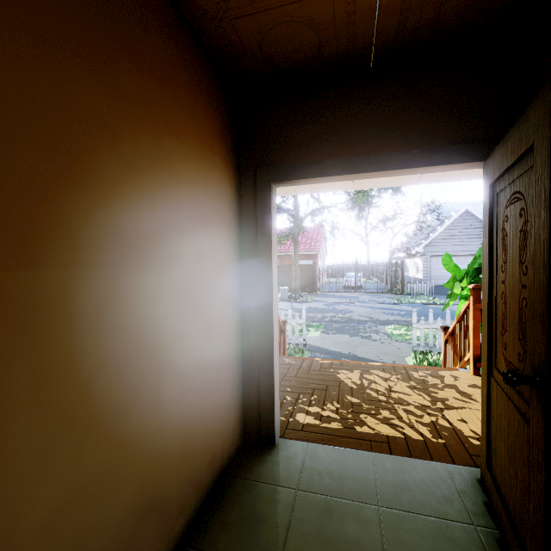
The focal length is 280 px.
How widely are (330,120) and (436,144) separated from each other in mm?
754

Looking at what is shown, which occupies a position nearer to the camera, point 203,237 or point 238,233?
point 203,237

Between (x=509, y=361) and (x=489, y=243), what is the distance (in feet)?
2.29

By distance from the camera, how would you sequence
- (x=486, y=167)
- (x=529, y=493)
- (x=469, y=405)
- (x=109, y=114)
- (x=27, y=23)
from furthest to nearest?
(x=469, y=405) → (x=486, y=167) → (x=529, y=493) → (x=109, y=114) → (x=27, y=23)

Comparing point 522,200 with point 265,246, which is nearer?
point 522,200

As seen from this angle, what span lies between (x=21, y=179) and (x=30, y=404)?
615mm

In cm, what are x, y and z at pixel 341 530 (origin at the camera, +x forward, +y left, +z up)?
(151, -36, -140)

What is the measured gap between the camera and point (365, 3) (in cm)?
142

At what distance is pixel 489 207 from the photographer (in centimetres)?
168

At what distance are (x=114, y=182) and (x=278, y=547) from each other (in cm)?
191

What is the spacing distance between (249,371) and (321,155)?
1.80 m

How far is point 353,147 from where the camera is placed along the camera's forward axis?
2002mm

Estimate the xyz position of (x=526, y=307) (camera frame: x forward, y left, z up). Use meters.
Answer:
(1.24, -1.13, -0.15)

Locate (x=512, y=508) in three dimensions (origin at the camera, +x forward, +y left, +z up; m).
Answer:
(1.36, -1.17, -1.15)

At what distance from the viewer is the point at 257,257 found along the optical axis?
7.26ft

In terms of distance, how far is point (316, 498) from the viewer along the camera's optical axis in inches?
68.0

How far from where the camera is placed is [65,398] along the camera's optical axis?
0.85 meters

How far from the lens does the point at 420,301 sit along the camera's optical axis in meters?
17.9

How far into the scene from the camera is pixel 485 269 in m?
1.74

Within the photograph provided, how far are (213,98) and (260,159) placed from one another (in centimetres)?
54

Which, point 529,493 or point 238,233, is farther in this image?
point 238,233

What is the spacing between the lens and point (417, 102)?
74.1 inches

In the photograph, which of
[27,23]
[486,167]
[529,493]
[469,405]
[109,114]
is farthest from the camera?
[469,405]
